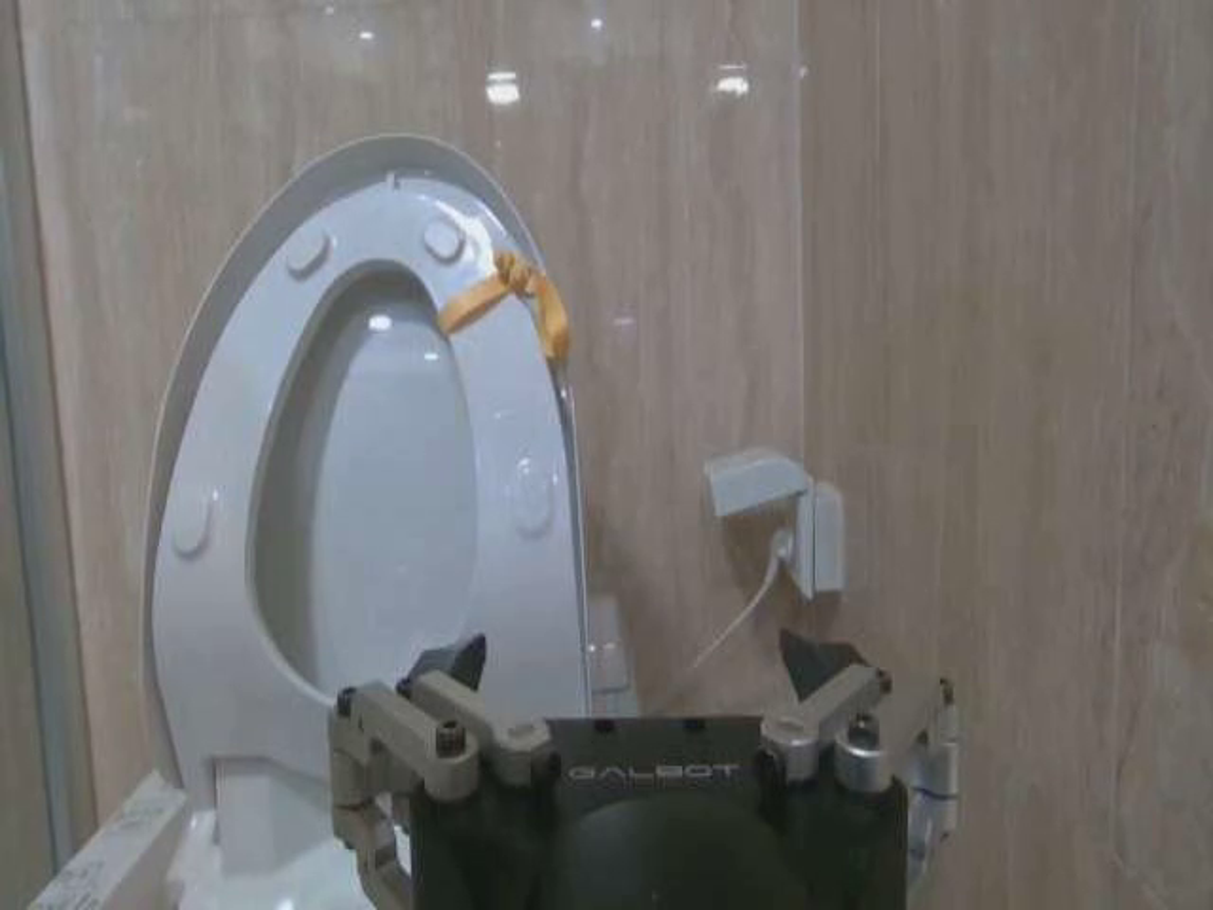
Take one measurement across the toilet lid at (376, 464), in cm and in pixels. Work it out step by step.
Real span ≈ 35.5 cm
Endpoints: (153, 478), (573, 453)
Span in pixels = √((573 − 153)² + (478 − 453)²) = 421 px
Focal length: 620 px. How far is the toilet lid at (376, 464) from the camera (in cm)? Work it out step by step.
Distance from the camera = focal length × real span / span in pixels = 620 × 35.5 / 421 = 52.3 cm
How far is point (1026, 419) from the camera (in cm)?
36.7
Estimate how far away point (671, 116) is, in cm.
78.8
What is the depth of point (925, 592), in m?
0.49
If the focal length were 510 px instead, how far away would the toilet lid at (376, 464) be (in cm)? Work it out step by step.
Distance from the camera = focal length × real span / span in pixels = 510 × 35.5 / 421 = 43.0 cm
